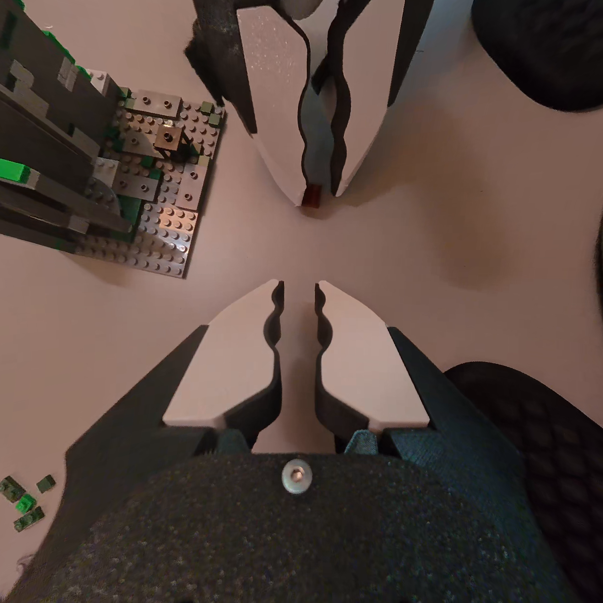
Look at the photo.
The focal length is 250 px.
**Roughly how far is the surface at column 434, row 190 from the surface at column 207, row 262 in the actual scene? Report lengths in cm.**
Approx. 16.9 centimeters

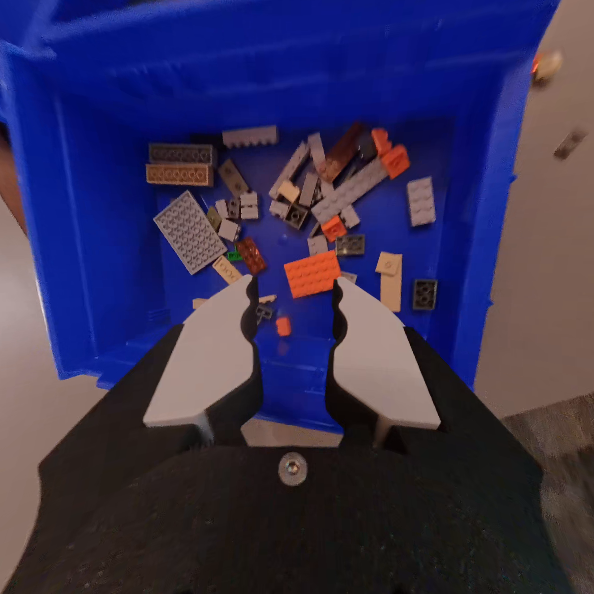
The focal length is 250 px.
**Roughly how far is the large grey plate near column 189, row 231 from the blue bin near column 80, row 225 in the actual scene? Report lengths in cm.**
Approx. 7.9 centimeters

